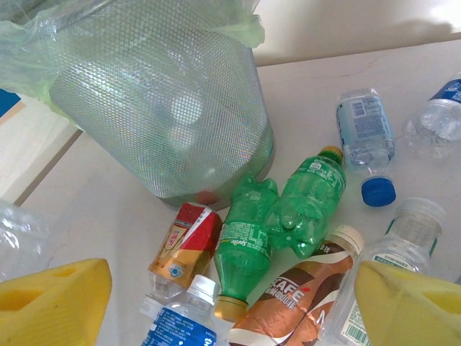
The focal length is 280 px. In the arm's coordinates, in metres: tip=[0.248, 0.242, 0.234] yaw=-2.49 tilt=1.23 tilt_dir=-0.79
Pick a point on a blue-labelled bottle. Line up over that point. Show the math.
Blue-labelled bottle: pixel (180, 321)
Where the gripper would land: below the picture
Gap right in the picture ~ -0.107 m
Gap up in the picture ~ 0.035 m
Picture right, in the arm's axes = (cos(yaw), sin(yaw)) = (cos(-2.49), sin(-2.49)) = (-0.795, -0.606)
Picture up, in the arm's axes = (-sin(yaw), cos(yaw)) = (0.606, -0.795)
Move = gap right * picture right + gap up * picture up = -0.107 * (-0.795, -0.606) + 0.035 * (0.606, -0.795) = (0.106, 0.037) m
Goal = tip + move = (0.248, 0.242) + (0.106, 0.037) = (0.354, 0.279) m
Length of the move = sqrt(0.106**2 + 0.037**2) = 0.112 m
Lined up to begin with (within 0.02 m)? 0.112 >= 0.02, so no
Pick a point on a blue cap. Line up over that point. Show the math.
Blue cap: pixel (379, 192)
Where the gripper would land: below the picture
Gap right in the picture ~ 0.099 m
Gap up in the picture ~ 0.148 m
Picture right, in the arm's axes = (cos(yaw), sin(yaw)) = (cos(-2.49), sin(-2.49)) = (-0.795, -0.606)
Picture up, in the arm's axes = (-sin(yaw), cos(yaw)) = (0.606, -0.795)
Move = gap right * picture right + gap up * picture up = 0.099 * (-0.795, -0.606) + 0.148 * (0.606, -0.795) = (0.011, -0.178) m
Goal = tip + move = (0.248, 0.242) + (0.011, -0.178) = (0.259, 0.064) m
Length of the move = sqrt(0.011**2 + (-0.178)**2) = 0.178 m
Lined up to begin with (within 0.02 m)? 0.178 >= 0.02, so no
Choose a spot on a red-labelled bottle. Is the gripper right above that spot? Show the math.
Red-labelled bottle: pixel (184, 245)
Where the gripper would land: below the picture
Gap right in the picture ~ -0.114 m
Gap up in the picture ~ 0.113 m
Picture right, in the arm's axes = (cos(yaw), sin(yaw)) = (cos(-2.49), sin(-2.49)) = (-0.795, -0.606)
Picture up, in the arm's axes = (-sin(yaw), cos(yaw)) = (0.606, -0.795)
Move = gap right * picture right + gap up * picture up = -0.114 * (-0.795, -0.606) + 0.113 * (0.606, -0.795) = (0.159, -0.021) m
Goal = tip + move = (0.248, 0.242) + (0.159, -0.021) = (0.407, 0.221) m
Length of the move = sqrt(0.159**2 + (-0.021)**2) = 0.160 m
Lined up (within 0.02 m)? 0.160 >= 0.02, so no
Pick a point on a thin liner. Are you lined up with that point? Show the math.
Thin liner: pixel (130, 29)
Where the gripper would land: below the picture
Gap right in the picture ~ -0.065 m
Gap up in the picture ~ 0.173 m
Picture right, in the arm's axes = (cos(yaw), sin(yaw)) = (cos(-2.49), sin(-2.49)) = (-0.795, -0.606)
Picture up, in the arm's axes = (-sin(yaw), cos(yaw)) = (0.606, -0.795)
Move = gap right * picture right + gap up * picture up = -0.065 * (-0.795, -0.606) + 0.173 * (0.606, -0.795) = (0.157, -0.098) m
Goal = tip + move = (0.248, 0.242) + (0.157, -0.098) = (0.405, 0.144) m
Length of the move = sqrt(0.157**2 + (-0.098)**2) = 0.185 m
Lined up (within 0.02 m)? 0.185 >= 0.02, so no
